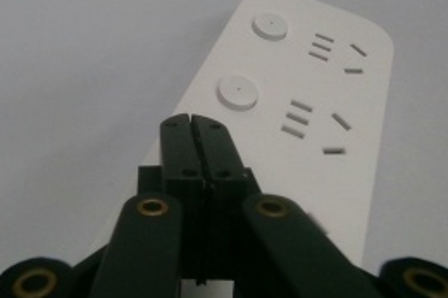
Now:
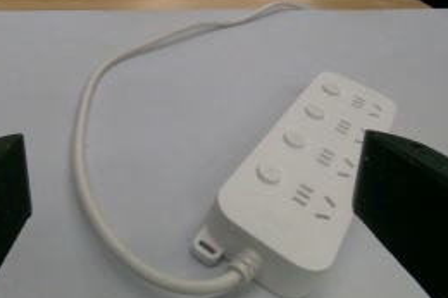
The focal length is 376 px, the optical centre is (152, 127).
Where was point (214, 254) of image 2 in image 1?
out of view
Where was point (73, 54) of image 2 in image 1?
out of view
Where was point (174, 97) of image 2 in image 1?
out of view
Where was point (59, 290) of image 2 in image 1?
out of view
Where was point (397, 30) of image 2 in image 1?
out of view
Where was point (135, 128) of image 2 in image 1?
out of view
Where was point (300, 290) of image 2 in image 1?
out of view
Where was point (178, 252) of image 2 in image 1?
out of view
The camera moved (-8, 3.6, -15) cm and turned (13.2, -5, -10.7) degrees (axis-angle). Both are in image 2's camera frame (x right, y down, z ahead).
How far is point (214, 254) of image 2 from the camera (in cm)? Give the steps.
Match in image 1: out of view, so can't triangulate
Depth by eye ≈ 20.5 cm
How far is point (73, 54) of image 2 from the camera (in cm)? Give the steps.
Match in image 1: out of view, so can't triangulate
Depth by eye ≈ 34.4 cm
